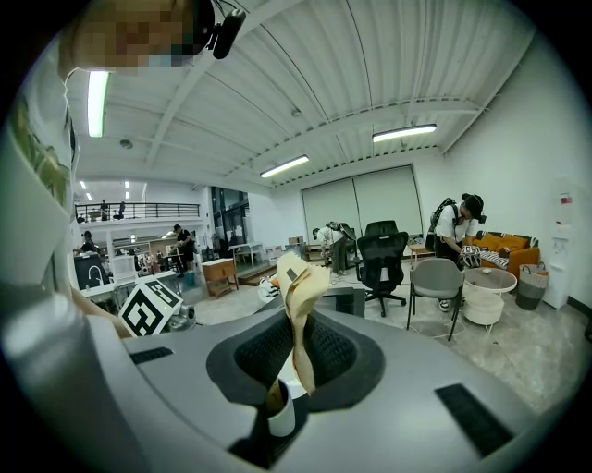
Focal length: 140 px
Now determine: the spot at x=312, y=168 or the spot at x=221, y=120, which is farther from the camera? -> The spot at x=312, y=168 lies farther out.
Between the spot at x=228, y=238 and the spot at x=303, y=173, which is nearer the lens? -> Looks like the spot at x=303, y=173.
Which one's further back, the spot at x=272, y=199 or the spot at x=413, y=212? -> That would be the spot at x=272, y=199.
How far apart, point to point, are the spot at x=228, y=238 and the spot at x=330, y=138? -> I'd say 524 cm.
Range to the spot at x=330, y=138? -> The camera is 257 cm from the spot at x=330, y=138.
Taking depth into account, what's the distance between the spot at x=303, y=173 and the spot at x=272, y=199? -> Around 163 cm.
